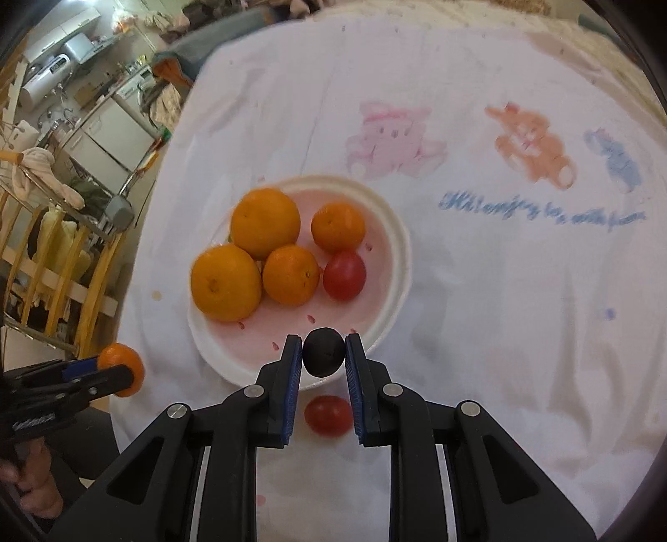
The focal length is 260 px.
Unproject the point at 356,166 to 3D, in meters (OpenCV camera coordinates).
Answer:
(0.033, -0.112, 0.243)

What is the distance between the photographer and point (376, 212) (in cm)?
19.8

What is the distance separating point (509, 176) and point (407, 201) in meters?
0.109

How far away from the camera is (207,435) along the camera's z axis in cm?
6.1

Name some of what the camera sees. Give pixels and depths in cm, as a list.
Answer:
- red cherry tomato (344,274): 18.0 cm
- tablecloth (521,313): 14.0 cm
- small dark round fruit (323,351): 11.5 cm

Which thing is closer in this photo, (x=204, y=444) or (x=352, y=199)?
(x=204, y=444)

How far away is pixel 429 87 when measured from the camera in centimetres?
26.2

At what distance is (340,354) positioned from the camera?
11.6cm

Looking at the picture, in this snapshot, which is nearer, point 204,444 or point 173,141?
point 204,444

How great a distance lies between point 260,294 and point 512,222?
0.215 metres

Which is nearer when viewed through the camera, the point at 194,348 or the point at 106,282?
the point at 194,348

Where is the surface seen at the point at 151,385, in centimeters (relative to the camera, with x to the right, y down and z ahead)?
(-17.2, 10.9, 19.9)

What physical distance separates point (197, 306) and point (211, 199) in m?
0.149

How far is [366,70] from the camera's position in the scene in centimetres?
30.8

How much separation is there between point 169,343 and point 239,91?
1.315 feet

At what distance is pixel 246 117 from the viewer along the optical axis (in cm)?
33.5

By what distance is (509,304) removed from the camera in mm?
146

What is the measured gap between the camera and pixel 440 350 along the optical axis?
0.507 feet
